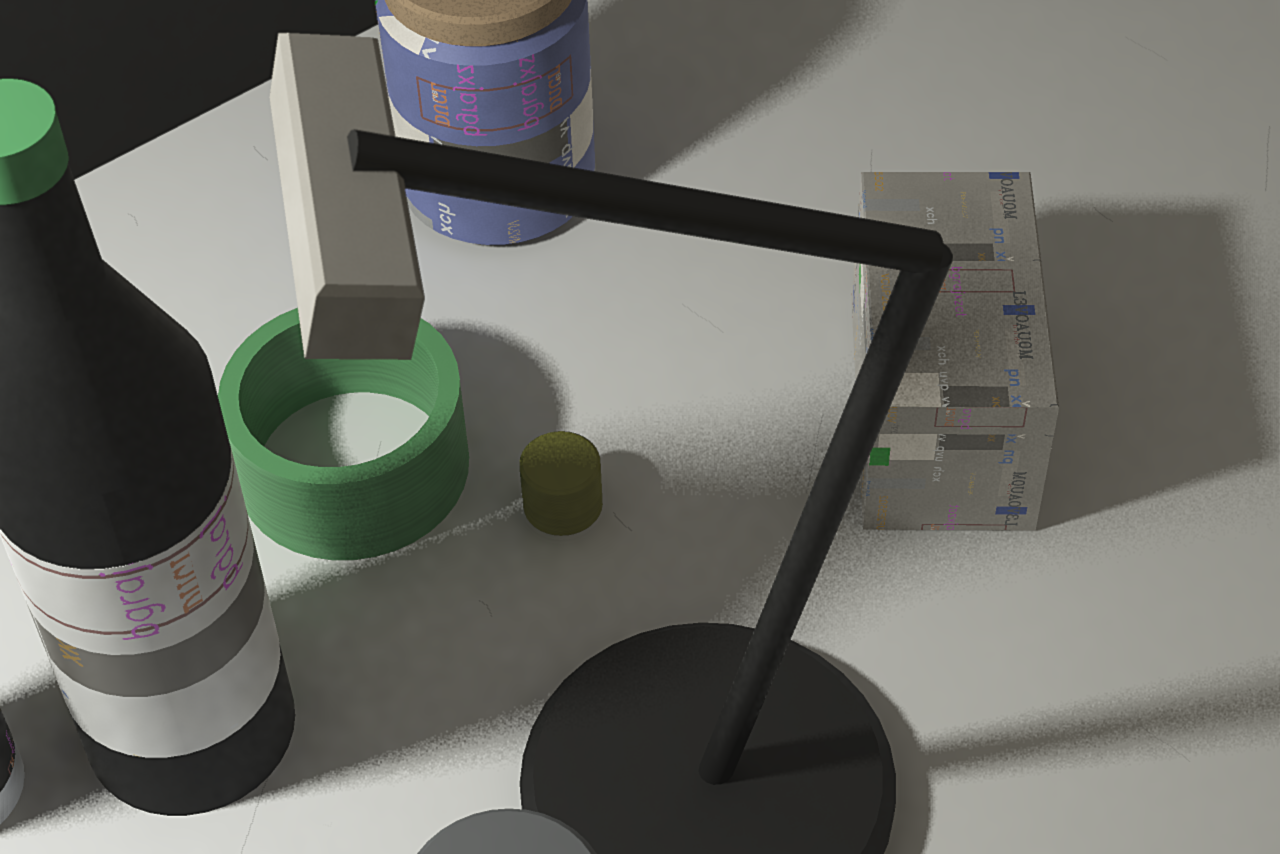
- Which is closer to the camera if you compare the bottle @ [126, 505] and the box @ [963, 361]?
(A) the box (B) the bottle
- (B) the bottle
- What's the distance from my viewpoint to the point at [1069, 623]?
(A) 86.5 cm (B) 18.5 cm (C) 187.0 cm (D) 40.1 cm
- (A) 86.5 cm
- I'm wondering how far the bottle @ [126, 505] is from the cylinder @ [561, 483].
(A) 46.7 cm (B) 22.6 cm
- (B) 22.6 cm
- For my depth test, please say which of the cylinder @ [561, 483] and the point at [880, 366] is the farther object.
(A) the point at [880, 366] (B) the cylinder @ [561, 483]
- (B) the cylinder @ [561, 483]
